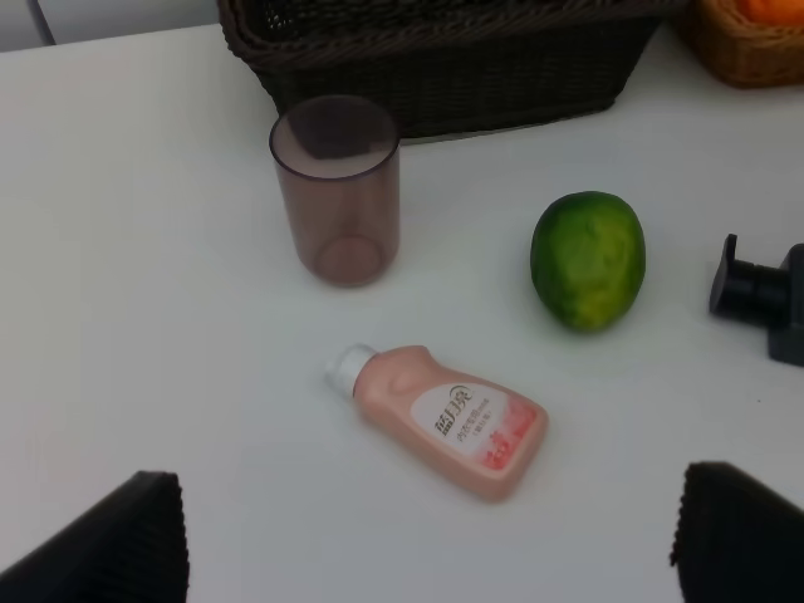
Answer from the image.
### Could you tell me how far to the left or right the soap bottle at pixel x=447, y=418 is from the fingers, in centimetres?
Right: 1.7 cm.

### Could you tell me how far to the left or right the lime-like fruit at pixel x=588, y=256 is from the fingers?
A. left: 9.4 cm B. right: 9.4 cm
B

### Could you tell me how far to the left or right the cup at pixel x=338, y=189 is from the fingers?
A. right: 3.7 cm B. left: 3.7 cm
B

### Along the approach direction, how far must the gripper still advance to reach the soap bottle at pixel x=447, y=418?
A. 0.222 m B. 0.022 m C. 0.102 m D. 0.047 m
A

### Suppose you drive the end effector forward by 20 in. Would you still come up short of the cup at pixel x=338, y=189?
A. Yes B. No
B

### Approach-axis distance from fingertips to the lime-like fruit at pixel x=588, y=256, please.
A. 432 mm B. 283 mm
B

